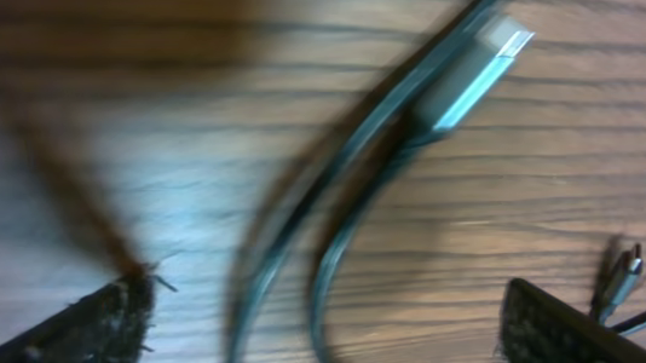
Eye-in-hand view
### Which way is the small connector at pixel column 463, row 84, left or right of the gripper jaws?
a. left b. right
b. right

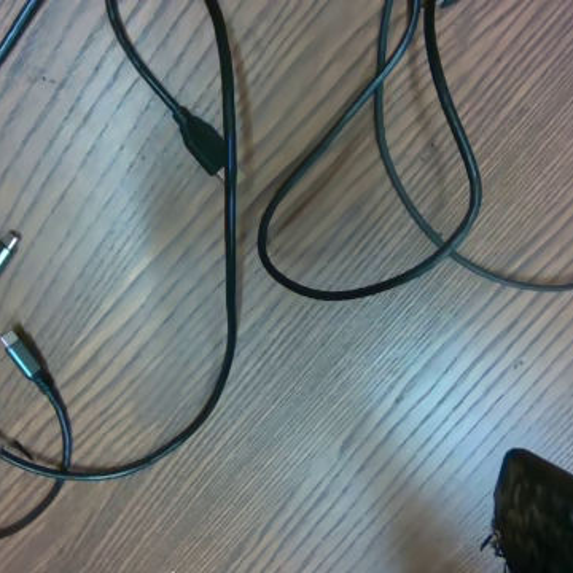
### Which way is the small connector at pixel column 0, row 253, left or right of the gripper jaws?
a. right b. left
b. left

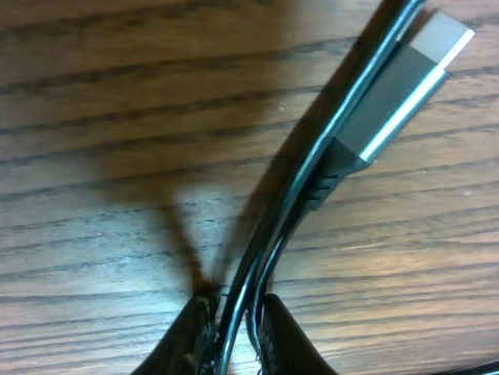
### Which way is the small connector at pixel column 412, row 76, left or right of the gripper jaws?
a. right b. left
a. right

